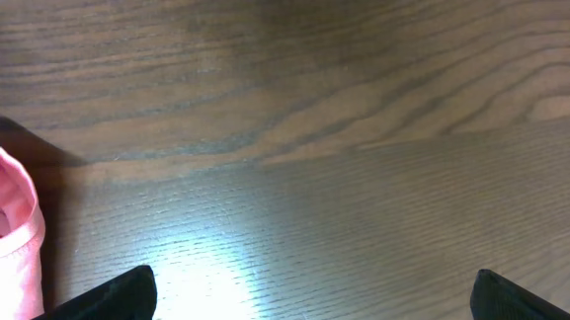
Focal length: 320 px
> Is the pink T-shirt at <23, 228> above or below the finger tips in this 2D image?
The pink T-shirt at <23, 228> appears above the finger tips in the 2D image.
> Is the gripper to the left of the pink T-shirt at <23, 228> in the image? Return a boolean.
False
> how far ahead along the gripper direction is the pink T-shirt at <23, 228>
9.2 cm along the approach axis.
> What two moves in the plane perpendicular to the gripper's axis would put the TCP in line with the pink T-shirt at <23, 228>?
Shift 17.9 cm to the left and 3.9 cm down.
